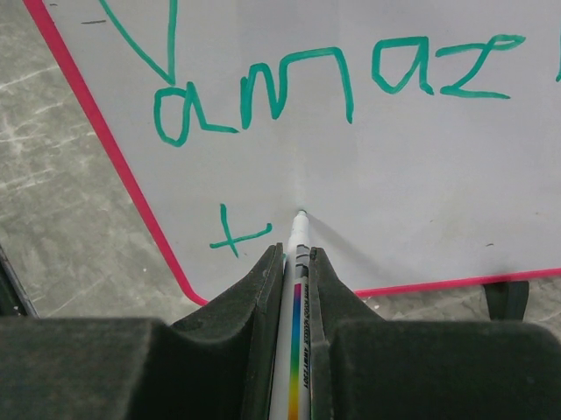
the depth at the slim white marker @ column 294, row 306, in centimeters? 11.3 centimeters
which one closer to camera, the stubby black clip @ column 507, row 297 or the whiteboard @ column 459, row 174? The whiteboard
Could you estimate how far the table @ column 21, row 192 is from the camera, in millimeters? 335 millimeters
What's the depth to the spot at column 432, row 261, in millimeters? 220 millimeters
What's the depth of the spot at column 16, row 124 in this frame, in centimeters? 36.0 centimeters
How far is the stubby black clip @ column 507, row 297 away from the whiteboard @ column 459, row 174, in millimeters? 93 millimeters
